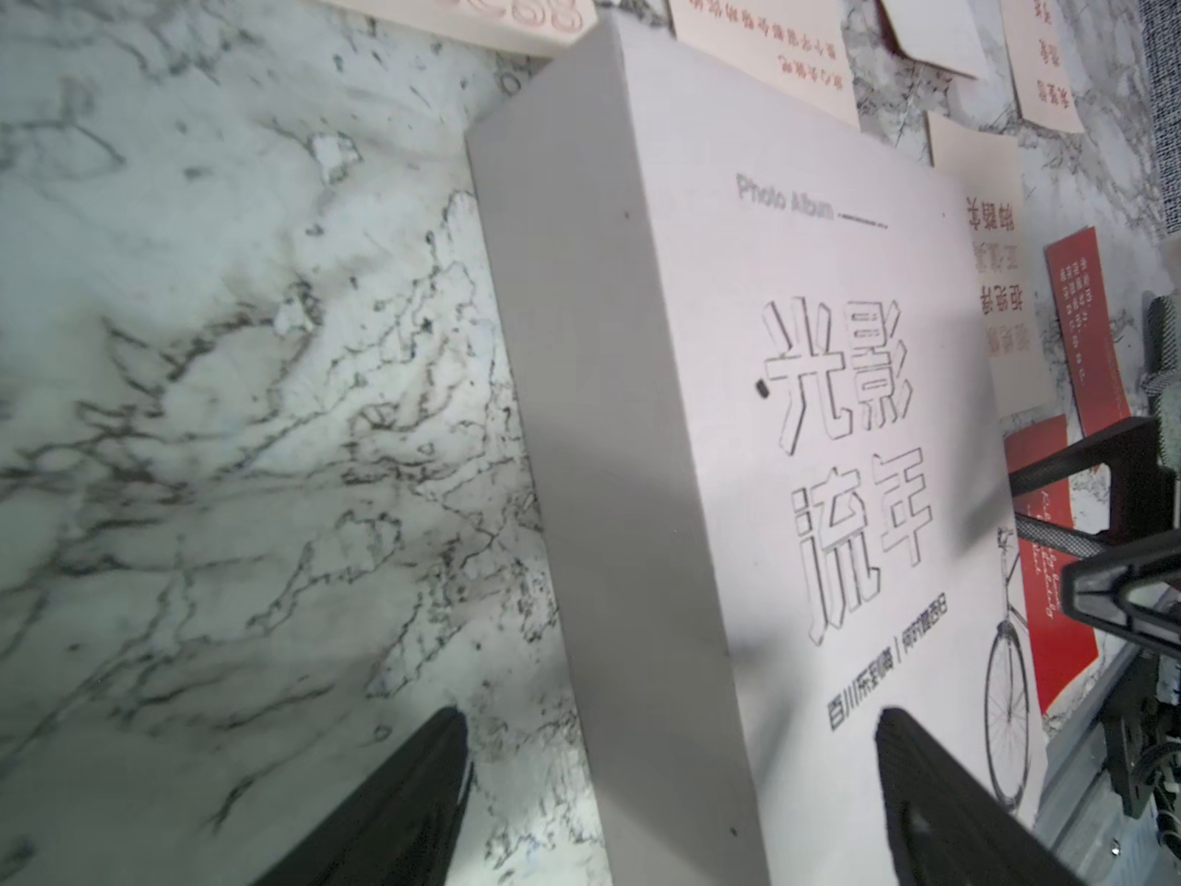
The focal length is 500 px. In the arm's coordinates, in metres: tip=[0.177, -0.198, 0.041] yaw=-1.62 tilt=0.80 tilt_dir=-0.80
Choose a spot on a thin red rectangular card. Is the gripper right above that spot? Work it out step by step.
Thin red rectangular card: pixel (1072, 256)
Where the gripper would land: (650, 723)
Gap right in the image: about 0.345 m
Gap up in the image: about 0.189 m
Image right, in the arm's axes = (cos(yaw), sin(yaw)) = (cos(-1.62), sin(-1.62)) = (-0.049, -0.999)
Image up, in the arm's axes = (-sin(yaw), cos(yaw)) = (0.999, -0.049)
Move = gap right * image right + gap up * image up = 0.345 * (-0.049, -0.999) + 0.189 * (0.999, -0.049) = (0.172, -0.354) m
New position = tip + move = (0.177, -0.198) + (0.172, -0.354) = (0.349, -0.552) m
Length of the move = sqrt(0.172^2 + (-0.354)^2) = 0.394 m
Lined up (within 0.02 m)? 0.394 >= 0.02, so no
